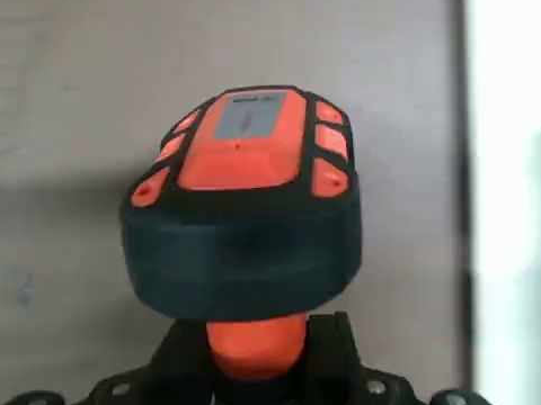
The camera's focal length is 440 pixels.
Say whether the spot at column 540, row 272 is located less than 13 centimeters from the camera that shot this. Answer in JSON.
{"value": false}

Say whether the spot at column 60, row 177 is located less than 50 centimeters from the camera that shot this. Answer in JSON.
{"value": true}

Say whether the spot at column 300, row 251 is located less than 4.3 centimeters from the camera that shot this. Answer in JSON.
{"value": false}

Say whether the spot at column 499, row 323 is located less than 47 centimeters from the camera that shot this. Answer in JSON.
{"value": true}

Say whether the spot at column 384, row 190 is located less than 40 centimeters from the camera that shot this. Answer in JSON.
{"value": true}

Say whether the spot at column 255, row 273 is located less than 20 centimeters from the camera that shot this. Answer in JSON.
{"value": true}

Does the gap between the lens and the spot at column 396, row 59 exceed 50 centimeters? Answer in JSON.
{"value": false}

